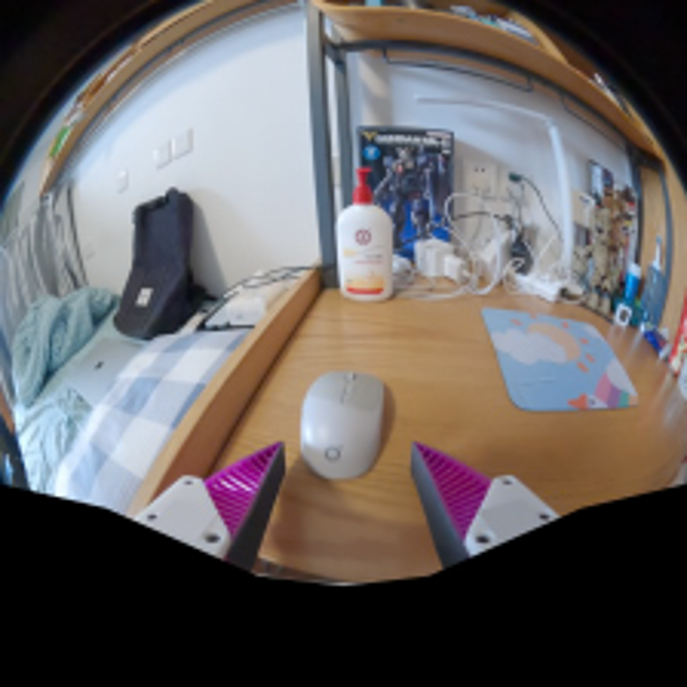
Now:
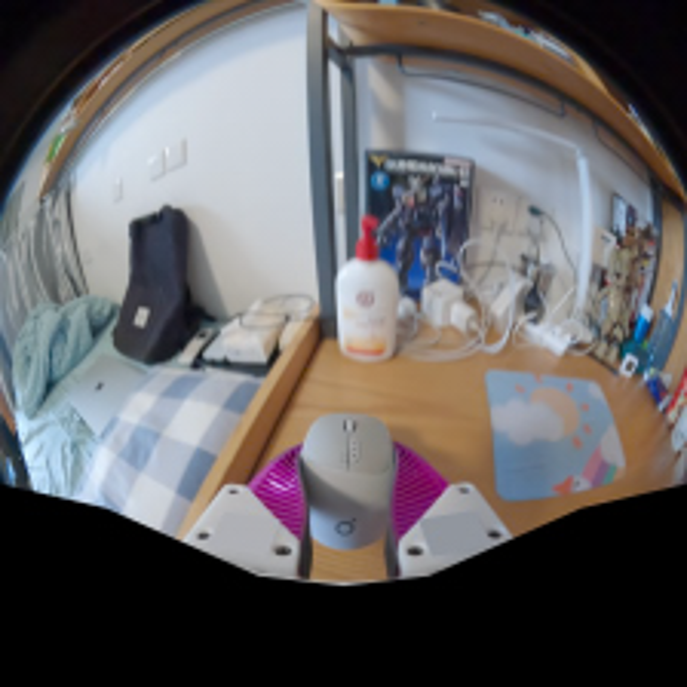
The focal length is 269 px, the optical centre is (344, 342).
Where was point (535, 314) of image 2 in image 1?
[522, 261]
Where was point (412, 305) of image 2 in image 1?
[406, 262]
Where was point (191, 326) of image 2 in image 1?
[194, 302]
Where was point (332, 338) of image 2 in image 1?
[333, 287]
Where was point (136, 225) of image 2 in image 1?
[141, 210]
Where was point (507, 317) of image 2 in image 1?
[496, 261]
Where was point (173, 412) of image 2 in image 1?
[175, 361]
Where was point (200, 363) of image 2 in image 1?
[203, 330]
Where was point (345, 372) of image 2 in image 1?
[346, 310]
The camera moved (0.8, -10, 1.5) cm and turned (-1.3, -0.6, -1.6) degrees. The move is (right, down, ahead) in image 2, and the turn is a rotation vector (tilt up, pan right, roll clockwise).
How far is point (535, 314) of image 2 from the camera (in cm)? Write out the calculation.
Same point in image 1: (522, 261)
Lens distortion: too large to triangulate
Estimated depth ≈ 38.0 cm
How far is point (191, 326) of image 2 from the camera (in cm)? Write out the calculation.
Same point in image 1: (194, 302)
Lens distortion: too large to triangulate
Estimated depth ≈ 73.6 cm
